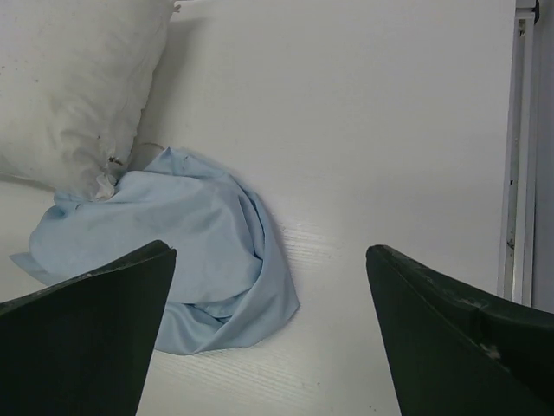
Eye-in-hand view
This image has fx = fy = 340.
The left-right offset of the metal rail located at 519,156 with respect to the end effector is 31.4 centimeters right.
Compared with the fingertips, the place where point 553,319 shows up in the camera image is lower.
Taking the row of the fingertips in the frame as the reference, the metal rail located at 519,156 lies above it.
